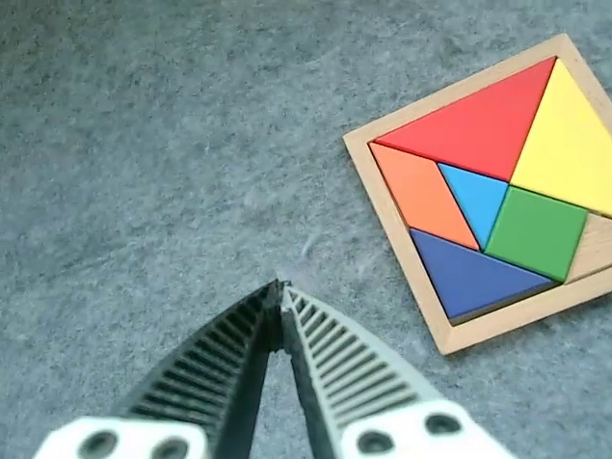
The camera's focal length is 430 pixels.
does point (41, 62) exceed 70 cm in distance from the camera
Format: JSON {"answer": false}
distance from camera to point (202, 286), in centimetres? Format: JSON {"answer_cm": 24.2}
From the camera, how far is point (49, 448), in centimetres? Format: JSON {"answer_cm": 6.9}
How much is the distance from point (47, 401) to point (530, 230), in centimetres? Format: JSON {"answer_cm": 27.4}
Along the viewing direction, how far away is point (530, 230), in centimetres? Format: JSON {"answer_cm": 20.1}
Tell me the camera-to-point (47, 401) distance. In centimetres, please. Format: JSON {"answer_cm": 25.0}
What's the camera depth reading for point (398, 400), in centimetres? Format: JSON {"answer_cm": 8.2}
